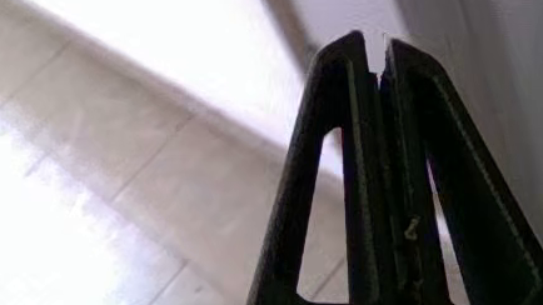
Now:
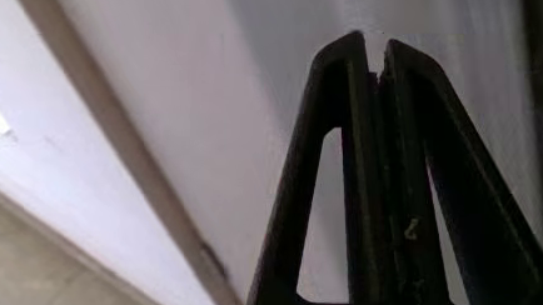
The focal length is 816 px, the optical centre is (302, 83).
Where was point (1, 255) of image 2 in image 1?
[116, 109]
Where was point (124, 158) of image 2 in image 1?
out of view
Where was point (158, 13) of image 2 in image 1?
out of view
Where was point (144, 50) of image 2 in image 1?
out of view
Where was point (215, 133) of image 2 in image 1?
out of view
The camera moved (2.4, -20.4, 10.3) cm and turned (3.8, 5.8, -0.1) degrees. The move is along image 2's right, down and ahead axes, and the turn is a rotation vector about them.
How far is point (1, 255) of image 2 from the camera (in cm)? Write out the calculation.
In image 1: (116, 109)
Lens distortion: small
Without the rotation = (116, 109) rotated by (-3.8, -5.8, 0.1) degrees = (26, 165)
Disparity in y = 165 - 255 = -90 px
Pixels from centre = 165 - 83 = 82 px
Depth = (focal length × move down - pixels from centre × move ahead) / disparity = (816 × (-20.4) - 82 × 10.3) / (-90) = (-16646.4 - 844.6) / (-90) = -17491 / (-90) = 194.3 cm
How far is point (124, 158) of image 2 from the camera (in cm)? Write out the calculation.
In image 1: out of view, so can't triangulate
Depth by eye ≈ 104.0 cm
